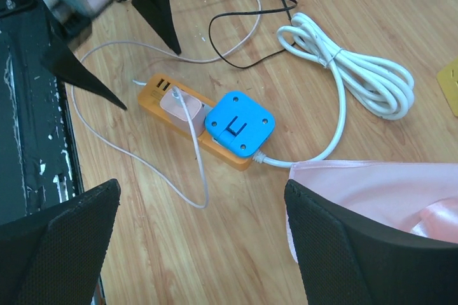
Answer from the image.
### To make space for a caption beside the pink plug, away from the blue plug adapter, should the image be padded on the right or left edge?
left

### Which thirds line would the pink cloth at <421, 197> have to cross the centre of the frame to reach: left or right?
left

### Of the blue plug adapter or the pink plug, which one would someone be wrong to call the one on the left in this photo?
the blue plug adapter

